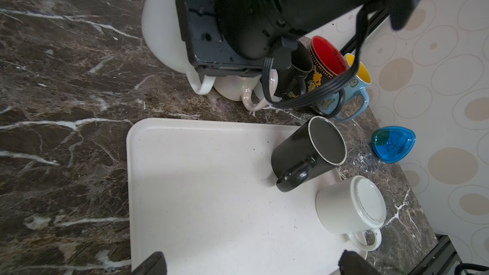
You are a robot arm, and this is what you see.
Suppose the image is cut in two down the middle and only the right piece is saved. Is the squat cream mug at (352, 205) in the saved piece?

yes

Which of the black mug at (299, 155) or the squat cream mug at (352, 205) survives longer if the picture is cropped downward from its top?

the squat cream mug

